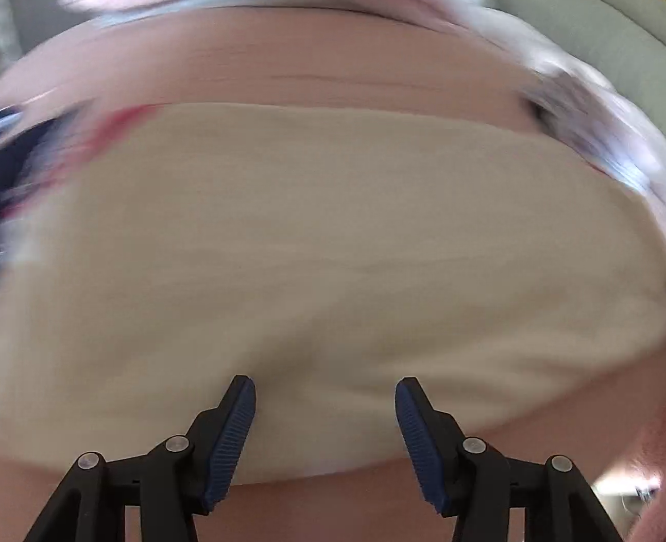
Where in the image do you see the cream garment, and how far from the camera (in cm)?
(307, 267), 17.9 cm

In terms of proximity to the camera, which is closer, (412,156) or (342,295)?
(342,295)

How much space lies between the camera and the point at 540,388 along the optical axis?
165 millimetres

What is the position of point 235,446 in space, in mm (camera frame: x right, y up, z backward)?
(-31, -55, -86)

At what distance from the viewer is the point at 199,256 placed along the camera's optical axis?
0.175 metres

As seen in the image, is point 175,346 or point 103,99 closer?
point 175,346

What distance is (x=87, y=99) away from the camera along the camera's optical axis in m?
0.298

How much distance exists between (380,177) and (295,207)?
7.1 cm

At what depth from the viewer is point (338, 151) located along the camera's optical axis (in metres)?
0.238

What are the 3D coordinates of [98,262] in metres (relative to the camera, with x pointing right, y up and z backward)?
(-0.157, 0.009, -0.171)

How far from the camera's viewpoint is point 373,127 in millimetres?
261

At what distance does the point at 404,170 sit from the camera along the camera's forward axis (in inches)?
9.27

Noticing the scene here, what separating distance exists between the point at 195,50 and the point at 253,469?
0.547 metres

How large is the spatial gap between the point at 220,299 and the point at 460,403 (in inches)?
5.72

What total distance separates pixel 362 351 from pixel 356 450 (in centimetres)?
5.2

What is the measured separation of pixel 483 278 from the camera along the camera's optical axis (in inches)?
7.52

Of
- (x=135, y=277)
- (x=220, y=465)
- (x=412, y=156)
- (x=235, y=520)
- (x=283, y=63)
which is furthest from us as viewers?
(x=283, y=63)

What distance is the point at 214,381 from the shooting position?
0.472ft
